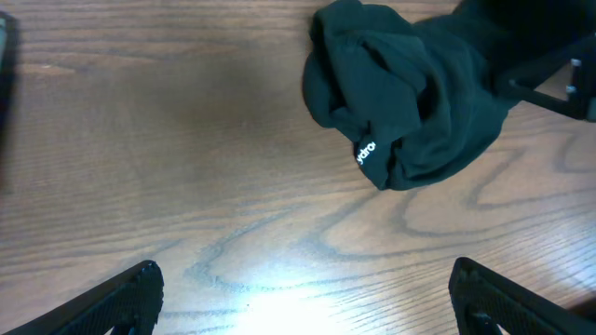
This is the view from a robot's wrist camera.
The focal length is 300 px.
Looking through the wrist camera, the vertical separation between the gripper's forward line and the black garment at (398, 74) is 3.1 cm up.
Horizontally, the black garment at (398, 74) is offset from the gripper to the right.
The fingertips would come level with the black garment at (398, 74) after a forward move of 18.7 cm.
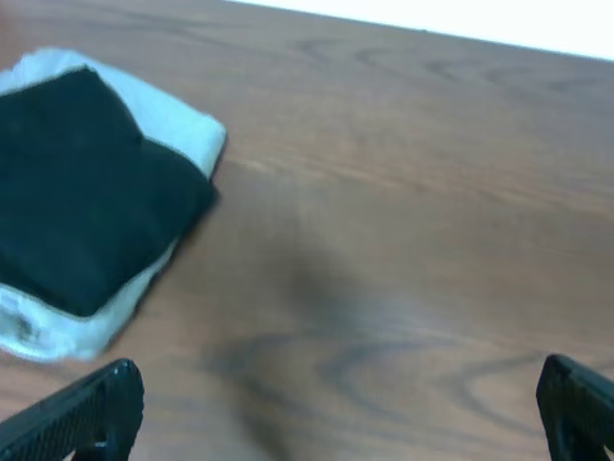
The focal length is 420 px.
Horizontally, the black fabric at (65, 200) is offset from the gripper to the left.
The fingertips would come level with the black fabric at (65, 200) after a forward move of 22.1 cm.
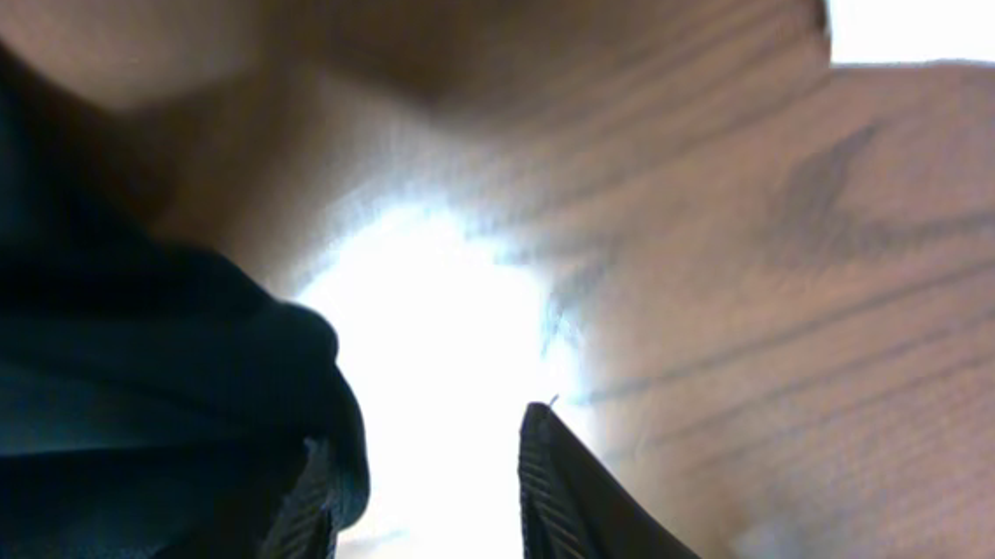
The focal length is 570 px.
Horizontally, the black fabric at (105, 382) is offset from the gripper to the left.
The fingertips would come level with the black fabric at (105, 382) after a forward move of 5.0 cm.
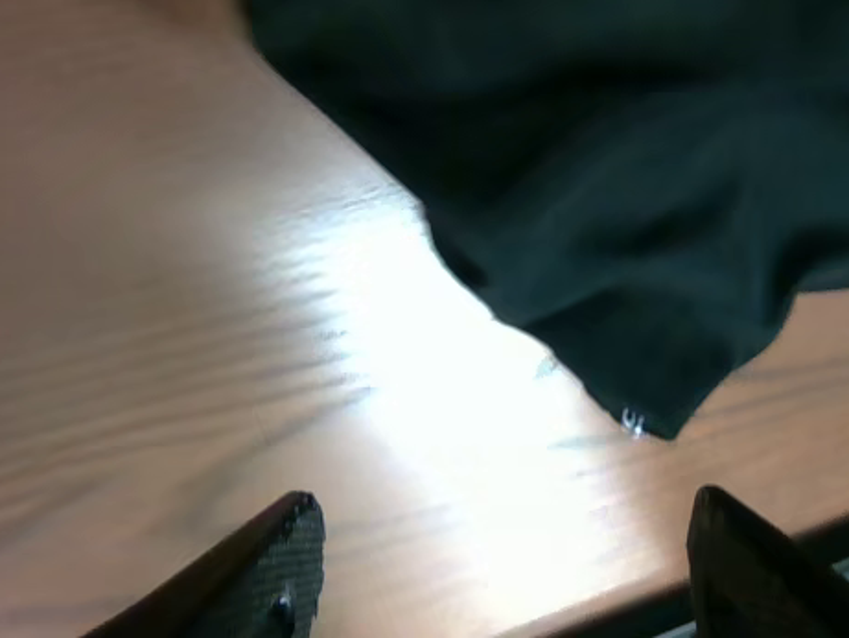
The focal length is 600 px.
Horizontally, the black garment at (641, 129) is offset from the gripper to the right.
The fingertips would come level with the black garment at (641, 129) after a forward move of 11.2 cm.
